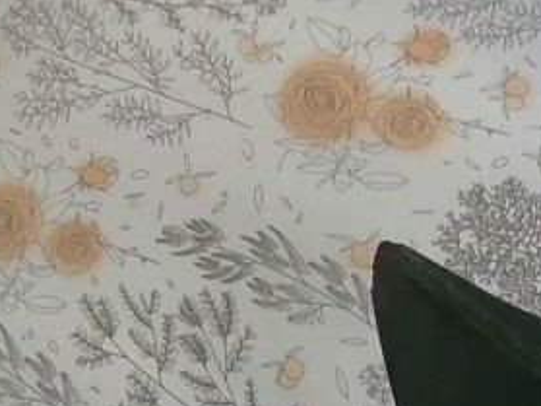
Q1. How far does the spot at pixel (x=210, y=67) lie from the point of view of this shot?
(A) 15.1 in
(B) 3.9 in
(C) 1.9 in
(D) 7.6 in
A1. (A) 15.1 in

Q2. Depth ordering question: the spot at pixel (x=97, y=393) in front of the spot at pixel (x=518, y=381) relative to the camera?
(A) No
(B) Yes
A2. (A) No

Q3. depth of the spot at pixel (x=359, y=43)
(A) 7.8 in
(B) 15.0 in
A3. (B) 15.0 in

Q4. Estimate the distance between the camera and the spot at pixel (x=194, y=249).
(A) 9.7 in
(B) 14.3 in
(C) 6.5 in
A4. (B) 14.3 in

